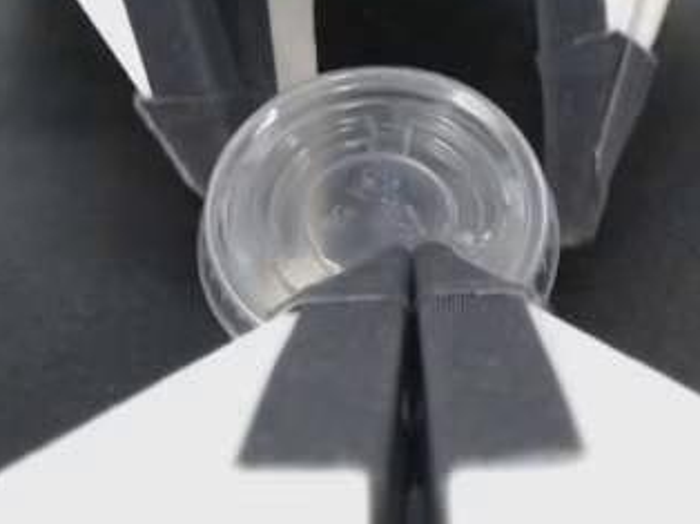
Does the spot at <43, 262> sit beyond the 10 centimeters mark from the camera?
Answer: yes
